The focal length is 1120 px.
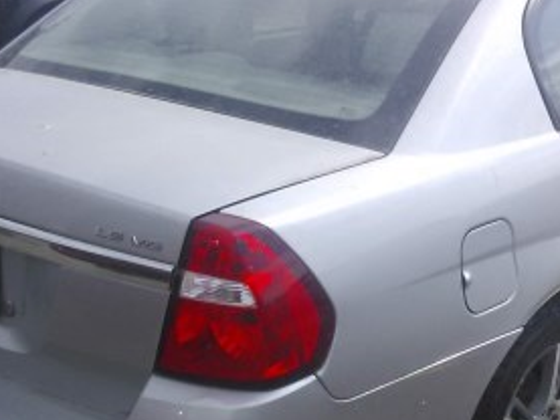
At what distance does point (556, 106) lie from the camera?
286 cm

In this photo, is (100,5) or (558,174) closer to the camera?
(558,174)

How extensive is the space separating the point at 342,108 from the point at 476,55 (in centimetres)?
36

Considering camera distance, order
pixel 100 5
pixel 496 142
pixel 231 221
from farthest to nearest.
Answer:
pixel 100 5 > pixel 496 142 > pixel 231 221

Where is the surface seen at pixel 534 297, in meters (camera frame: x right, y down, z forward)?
(0.61, 0.21, 2.64)

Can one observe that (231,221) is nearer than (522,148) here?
Yes

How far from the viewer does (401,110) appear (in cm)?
258

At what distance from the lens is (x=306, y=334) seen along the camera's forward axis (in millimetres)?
2163

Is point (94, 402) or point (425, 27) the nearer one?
point (94, 402)

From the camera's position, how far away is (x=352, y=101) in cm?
265

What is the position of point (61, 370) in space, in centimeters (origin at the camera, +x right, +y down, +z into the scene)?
(-45, 33, 236)

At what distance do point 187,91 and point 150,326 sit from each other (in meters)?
0.82

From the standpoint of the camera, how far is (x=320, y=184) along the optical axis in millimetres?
2305

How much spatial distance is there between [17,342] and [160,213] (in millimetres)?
500

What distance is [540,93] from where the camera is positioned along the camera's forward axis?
2.81 meters

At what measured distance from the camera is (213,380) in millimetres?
2156

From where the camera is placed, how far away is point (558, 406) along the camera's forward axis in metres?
2.95

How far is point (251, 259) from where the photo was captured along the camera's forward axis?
212cm

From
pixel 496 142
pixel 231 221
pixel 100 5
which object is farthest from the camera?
pixel 100 5

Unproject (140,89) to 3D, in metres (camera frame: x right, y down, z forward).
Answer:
(-0.35, -0.31, 2.89)

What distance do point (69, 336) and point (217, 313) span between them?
1.22 feet

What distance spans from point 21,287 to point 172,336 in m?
0.43

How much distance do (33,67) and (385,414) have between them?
59.1 inches
